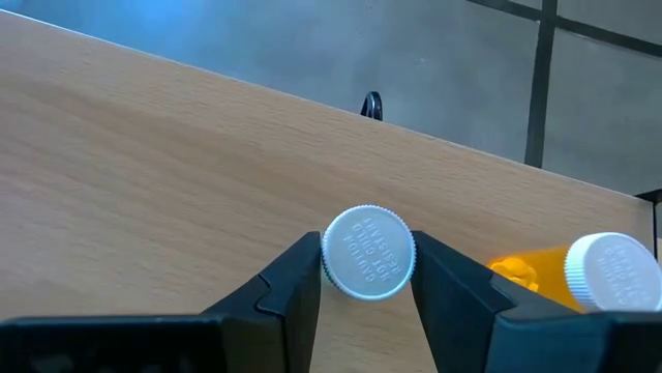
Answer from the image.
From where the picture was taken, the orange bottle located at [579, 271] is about 9.9 cm away.
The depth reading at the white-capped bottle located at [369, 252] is 9.2 cm.
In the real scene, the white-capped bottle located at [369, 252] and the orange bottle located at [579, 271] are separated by 6.4 cm, point to point.
